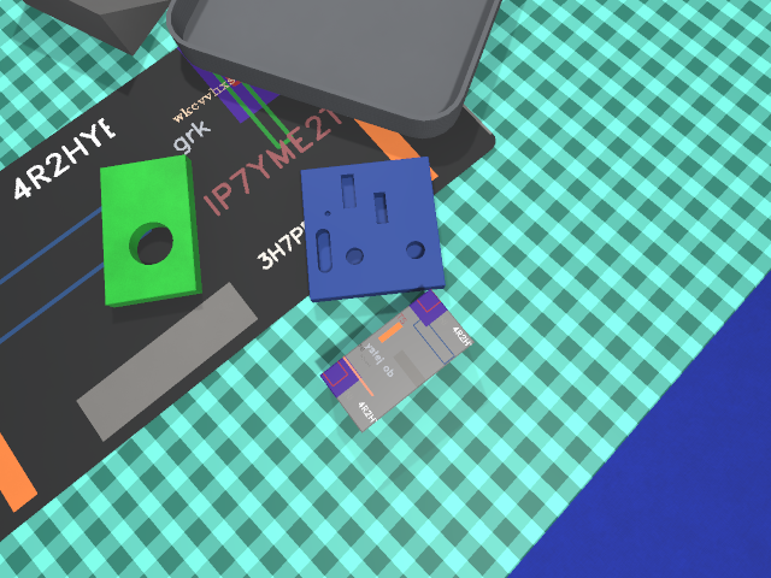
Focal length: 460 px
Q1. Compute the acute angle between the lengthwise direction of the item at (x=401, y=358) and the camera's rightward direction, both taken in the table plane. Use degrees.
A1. 38

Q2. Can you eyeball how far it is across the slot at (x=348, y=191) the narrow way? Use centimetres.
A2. 1.0

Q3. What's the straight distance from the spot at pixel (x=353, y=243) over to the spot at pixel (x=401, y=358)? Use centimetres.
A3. 9.5

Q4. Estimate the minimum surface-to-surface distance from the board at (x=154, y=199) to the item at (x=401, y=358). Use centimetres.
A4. 11.5

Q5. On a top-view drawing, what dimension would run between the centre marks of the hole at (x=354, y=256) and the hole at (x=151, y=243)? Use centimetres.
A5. 15.4

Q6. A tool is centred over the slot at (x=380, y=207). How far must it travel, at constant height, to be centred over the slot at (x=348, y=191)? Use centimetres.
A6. 2.8

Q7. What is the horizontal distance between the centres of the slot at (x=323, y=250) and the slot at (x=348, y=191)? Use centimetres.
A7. 5.0

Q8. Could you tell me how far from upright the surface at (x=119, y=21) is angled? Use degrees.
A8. 0

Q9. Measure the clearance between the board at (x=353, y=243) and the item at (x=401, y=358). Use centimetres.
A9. 0.5

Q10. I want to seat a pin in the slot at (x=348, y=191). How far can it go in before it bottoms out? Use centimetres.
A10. 0.6

